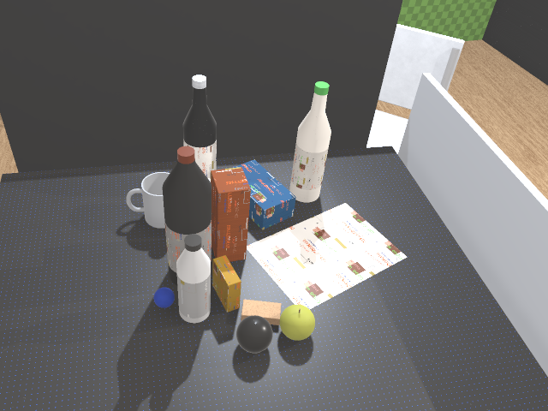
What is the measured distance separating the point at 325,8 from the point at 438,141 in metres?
0.449

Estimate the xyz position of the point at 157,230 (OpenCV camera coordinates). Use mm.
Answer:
(-264, 57, 1161)

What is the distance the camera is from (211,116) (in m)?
1.141

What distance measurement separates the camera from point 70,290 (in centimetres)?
101.6

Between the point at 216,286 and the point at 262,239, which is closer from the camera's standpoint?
the point at 216,286

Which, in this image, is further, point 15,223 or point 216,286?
point 15,223

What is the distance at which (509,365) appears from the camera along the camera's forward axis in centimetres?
98.2

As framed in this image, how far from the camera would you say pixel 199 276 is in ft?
2.956

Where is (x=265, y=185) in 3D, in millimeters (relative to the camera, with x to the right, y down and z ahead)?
(-21, -47, 1217)

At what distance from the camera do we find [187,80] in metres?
1.391

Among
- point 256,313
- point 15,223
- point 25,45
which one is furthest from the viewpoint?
point 25,45

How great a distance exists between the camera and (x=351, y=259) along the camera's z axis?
1.149 m

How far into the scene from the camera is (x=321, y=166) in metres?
1.216

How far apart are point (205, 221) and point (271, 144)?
0.697 meters

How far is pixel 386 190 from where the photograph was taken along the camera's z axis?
134.0cm

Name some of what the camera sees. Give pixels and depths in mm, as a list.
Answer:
- box [262,310]: 998 mm
- ball [163,297]: 981 mm
- bottle [193,281]: 905 mm

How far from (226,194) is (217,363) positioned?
309mm

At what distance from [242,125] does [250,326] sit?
0.764 meters
